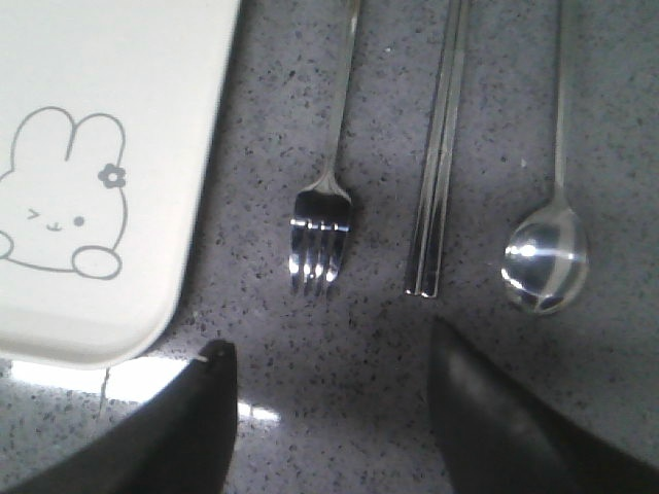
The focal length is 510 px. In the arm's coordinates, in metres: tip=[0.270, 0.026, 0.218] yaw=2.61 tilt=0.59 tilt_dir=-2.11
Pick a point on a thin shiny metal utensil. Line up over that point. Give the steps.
Thin shiny metal utensil: at (546, 259)
Where the gripper would land: (338, 365)
Error right in the picture ≈ 0.089 m
Error up in the picture ≈ 0.042 m
Picture right, in the arm's axes = (cos(yaw), sin(yaw)) = (cos(2.61), sin(2.61)) = (-0.862, 0.507)
Picture up, in the arm's axes = (-sin(yaw), cos(yaw)) = (-0.507, -0.862)
Move = error right × picture right + error up × picture up = 0.089 × (-0.862, 0.507) + 0.042 × (-0.507, -0.862) = (-0.098, 0.009) m
Goal = tip + move = (0.270, 0.026) + (-0.098, 0.009) = (0.172, 0.035) m
Distance to move = √((-0.098)² + 0.009²) = 0.098 m
Lined up before the move (within 0.02 m)? 0.098 ≥ 0.02, so no
